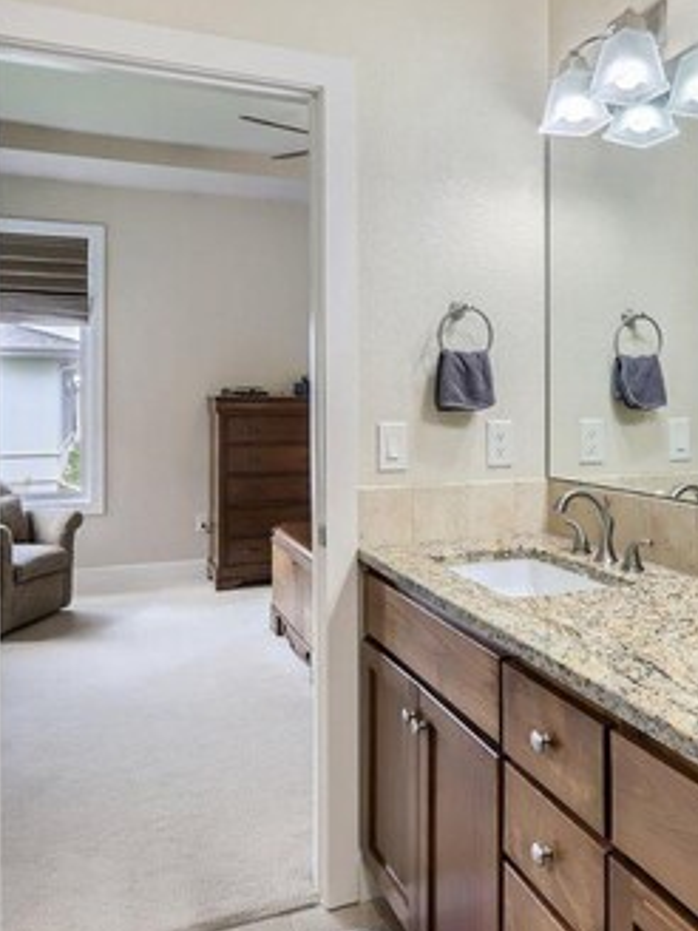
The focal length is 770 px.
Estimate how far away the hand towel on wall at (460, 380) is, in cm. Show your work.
Edges: (464, 350), (464, 413)
Physical size ~ 17.1 cm
Size in the image = 413 - 350 = 63 px
Depth = focal length * physical size / size in the image = 770 * 17.1 / 63 = 209.0 cm
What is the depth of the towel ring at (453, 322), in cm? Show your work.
Edges: (437, 331), (495, 331)
Physical size ~ 16.0 cm
Size in the image = 495 - 437 = 58 px
Depth = focal length * physical size / size in the image = 770 * 16.0 / 58 = 212.4 cm
